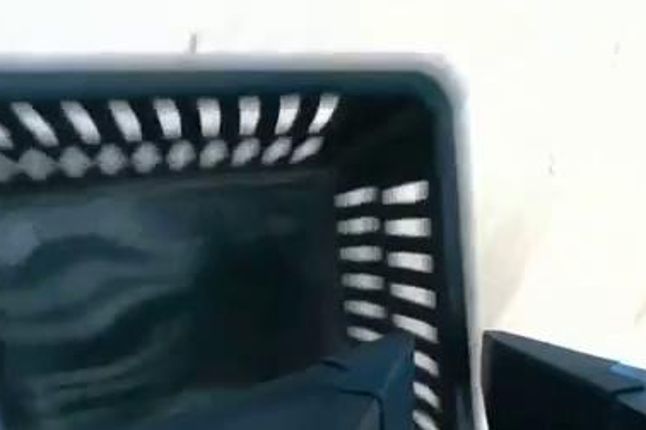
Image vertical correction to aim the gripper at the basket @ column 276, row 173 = Up.
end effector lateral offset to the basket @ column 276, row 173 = Left by 40 mm.
